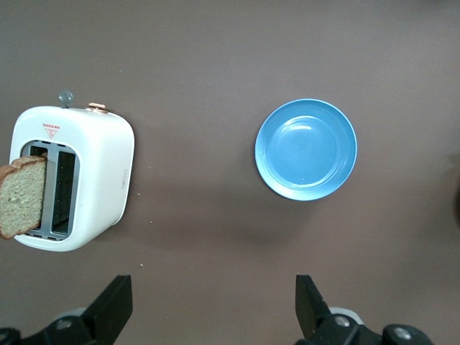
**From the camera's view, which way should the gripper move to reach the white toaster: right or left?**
left

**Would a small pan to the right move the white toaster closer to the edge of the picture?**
yes

